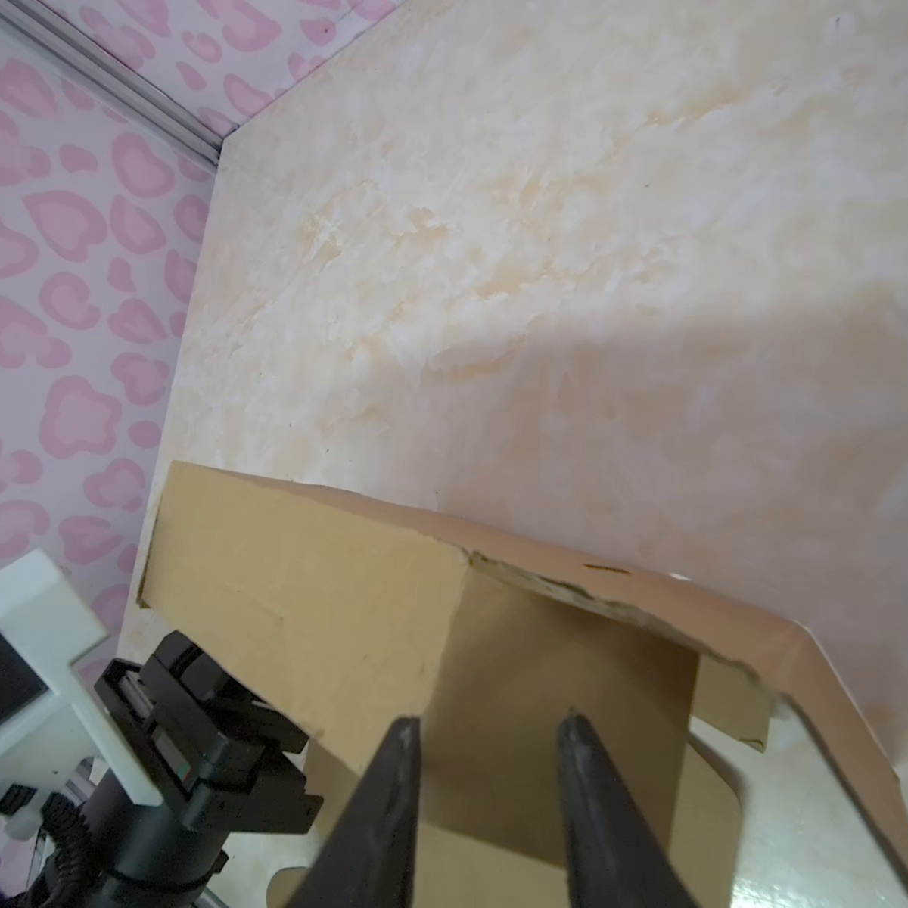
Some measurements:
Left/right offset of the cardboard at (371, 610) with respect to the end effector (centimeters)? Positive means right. -2.7
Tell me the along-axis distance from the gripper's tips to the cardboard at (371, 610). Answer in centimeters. 2.6
